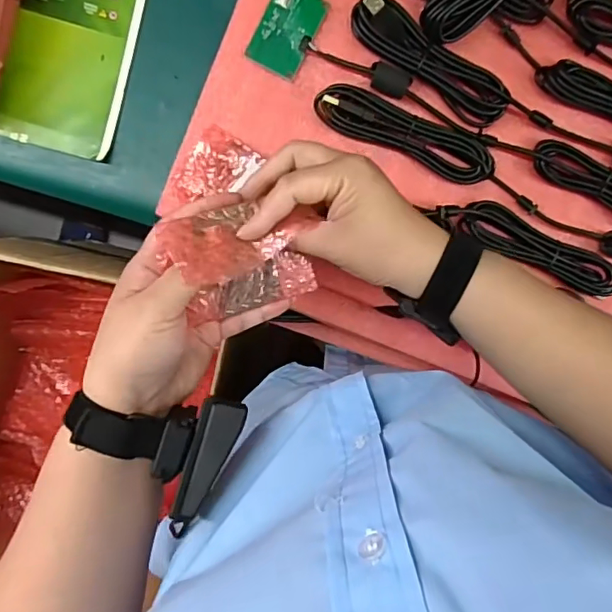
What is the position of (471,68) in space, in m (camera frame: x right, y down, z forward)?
(0.138, -0.197, 0.418)

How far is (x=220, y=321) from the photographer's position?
364 millimetres

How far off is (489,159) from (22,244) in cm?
52.7

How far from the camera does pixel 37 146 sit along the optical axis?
583mm

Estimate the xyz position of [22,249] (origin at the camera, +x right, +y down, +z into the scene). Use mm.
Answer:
(-312, -64, 616)

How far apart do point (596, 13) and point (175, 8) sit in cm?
41.4

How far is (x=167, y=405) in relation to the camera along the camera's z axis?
0.336 meters

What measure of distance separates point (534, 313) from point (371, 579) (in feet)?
0.623

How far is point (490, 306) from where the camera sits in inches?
12.59

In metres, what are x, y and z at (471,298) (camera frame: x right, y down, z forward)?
(0.105, -0.005, 0.323)

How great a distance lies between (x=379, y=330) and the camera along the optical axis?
19.45 inches

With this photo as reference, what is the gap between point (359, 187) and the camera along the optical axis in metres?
0.320

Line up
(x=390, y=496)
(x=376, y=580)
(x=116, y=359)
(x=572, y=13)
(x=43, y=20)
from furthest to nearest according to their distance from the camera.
(x=43, y=20) > (x=572, y=13) > (x=116, y=359) > (x=390, y=496) > (x=376, y=580)

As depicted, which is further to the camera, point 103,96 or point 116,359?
point 103,96

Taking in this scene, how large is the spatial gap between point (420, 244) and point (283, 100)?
200 millimetres

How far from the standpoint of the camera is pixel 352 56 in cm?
42.6

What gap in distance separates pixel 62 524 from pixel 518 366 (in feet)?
0.924

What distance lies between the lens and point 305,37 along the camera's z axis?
426 millimetres

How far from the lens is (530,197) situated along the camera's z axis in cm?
44.3

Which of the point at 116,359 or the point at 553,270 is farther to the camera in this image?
the point at 553,270

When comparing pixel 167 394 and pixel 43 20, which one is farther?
pixel 43 20

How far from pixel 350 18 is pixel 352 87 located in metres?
0.058

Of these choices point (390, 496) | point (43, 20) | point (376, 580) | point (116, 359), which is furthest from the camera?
point (43, 20)
